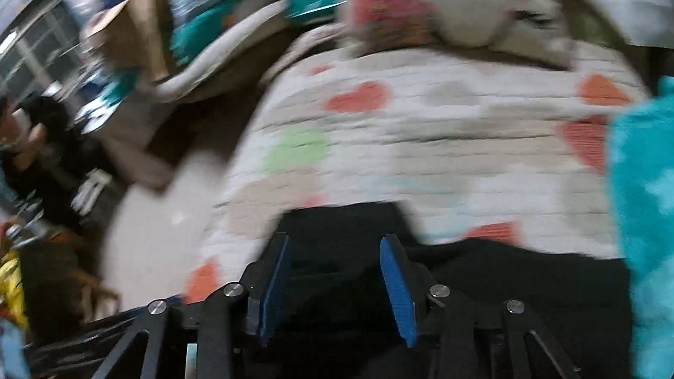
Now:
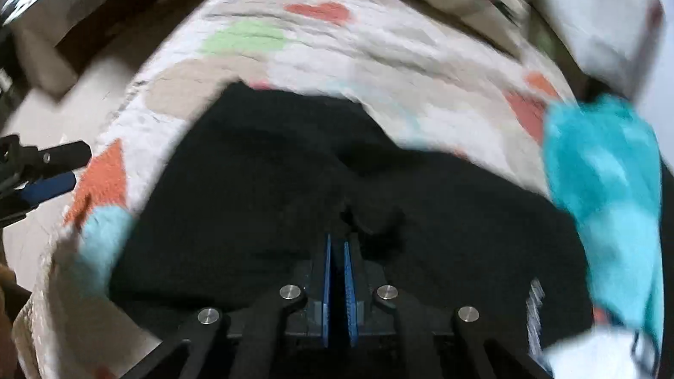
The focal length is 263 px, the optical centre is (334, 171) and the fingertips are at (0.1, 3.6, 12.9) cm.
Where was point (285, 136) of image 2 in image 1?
[328, 261]
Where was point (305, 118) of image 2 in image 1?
[344, 239]
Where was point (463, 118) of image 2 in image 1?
[511, 178]
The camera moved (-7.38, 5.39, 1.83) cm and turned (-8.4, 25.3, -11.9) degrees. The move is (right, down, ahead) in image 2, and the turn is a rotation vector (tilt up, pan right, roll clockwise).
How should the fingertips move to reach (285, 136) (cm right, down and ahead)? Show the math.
Match in image 1: (328, 261)
Lens distortion: small
With the camera's turn undone = (328, 261) rotated by (8.4, -25.3, 11.9) degrees = (189, 212)
Disparity in x = 189 - 285 = -96 px
Pixels from centre = 189 - 334 = -145 px
Depth = (focal length * move right - pixels from centre * move ahead) / disparity = (263 * (-7.38) - (-145) * 1.83) / (-96) = (-1940.94 - (-265.35)) / (-96) = -1675.59 / (-96) = 17.5 cm
Right of the camera = (x - centre x) * depth / focal length = (285 - 334) * 17.5 / 263 = -3.3 cm
Down from the camera = (y - centre y) * depth / focal length = (136 - 171) * 17.5 / 263 = -2.3 cm
Offset = (right, down, depth) - fingertips = (-3.3, -2.3, 17.5) - (0.1, 3.6, 12.9) = (-3.4, -5.9, 4.6) cm
Would closing now pinch that exact spot? no
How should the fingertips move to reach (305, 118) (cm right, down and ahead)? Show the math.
Match in image 1: (344, 239)
Lens distortion: small
With the camera's turn undone = (344, 239) rotated by (8.4, -25.3, 11.9) degrees = (212, 191)
Disparity in x = 212 - 305 = -93 px
Pixels from centre = 212 - 334 = -122 px
Depth = (focal length * move right - pixels from centre * move ahead) / disparity = (263 * (-7.38) - (-122) * 1.83) / (-93) = (-1940.94 - (-223.26)) / (-93) = -1717.68 / (-93) = 18.5 cm
Right of the camera = (x - centre x) * depth / focal length = (305 - 334) * 18.5 / 263 = -2.0 cm
Down from the camera = (y - centre y) * depth / focal length = (118 - 171) * 18.5 / 263 = -3.7 cm
Offset = (right, down, depth) - fingertips = (-2.0, -3.7, 18.5) - (0.1, 3.6, 12.9) = (-2.1, -7.3, 5.6) cm
Would closing now pinch that exact spot? no
